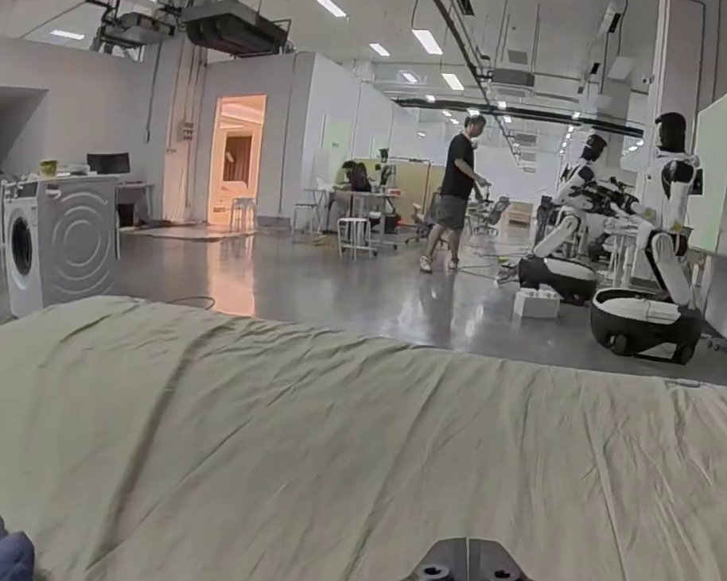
The depth offset of the surface at (513,180) relative to the surface at (697,220) is 3.68 m.
Measured from the camera, the surface at (117,129) is 6.93 m away.
The depth gap between the surface at (204,514) and the farther surface at (195,447) is 0.12 m.
The surface at (513,180) lies at a distance from the surface at (137,429) of about 7.01 m.
The picture puts the surface at (137,429) at a depth of 0.55 m.
From where the picture was taken, the surface at (320,221) is about 7.00 m away.
